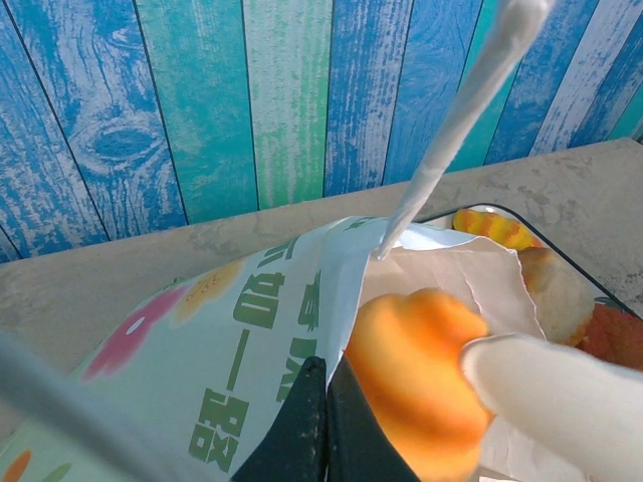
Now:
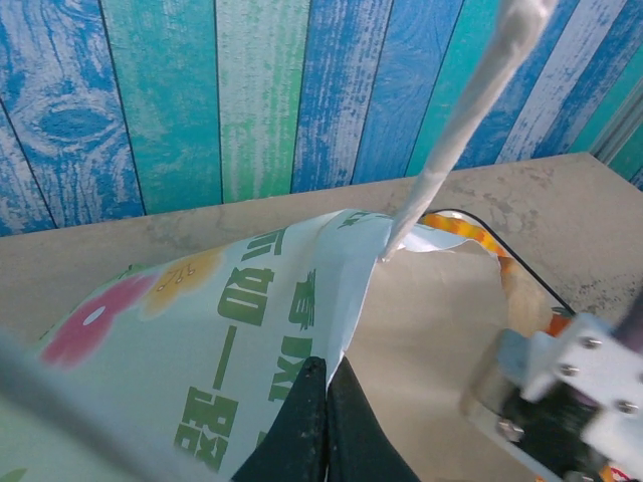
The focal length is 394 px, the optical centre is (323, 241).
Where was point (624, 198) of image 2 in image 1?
out of view
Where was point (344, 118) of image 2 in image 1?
[371, 121]
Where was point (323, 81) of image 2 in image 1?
[348, 87]
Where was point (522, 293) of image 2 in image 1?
[562, 283]
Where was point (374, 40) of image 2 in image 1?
[396, 43]
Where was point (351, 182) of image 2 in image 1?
[382, 182]
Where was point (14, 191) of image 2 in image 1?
[73, 208]
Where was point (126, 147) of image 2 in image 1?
[168, 162]
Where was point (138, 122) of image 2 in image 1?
[178, 138]
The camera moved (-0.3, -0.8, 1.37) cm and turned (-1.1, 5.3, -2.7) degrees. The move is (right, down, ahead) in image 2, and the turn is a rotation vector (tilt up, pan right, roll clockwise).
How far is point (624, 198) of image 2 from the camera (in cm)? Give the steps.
Same point in image 1: out of view, so can't triangulate
Depth ≈ 65.6 cm
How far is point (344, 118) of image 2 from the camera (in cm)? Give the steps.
Same point in image 1: (371, 121)
Lens distortion: small
Without the rotation = (371, 121) rotated by (1.1, -5.3, 2.7) degrees = (340, 115)
Shift in x = 340 − 344 = -4 px, too small to triangulate
Depth ≈ 50.3 cm
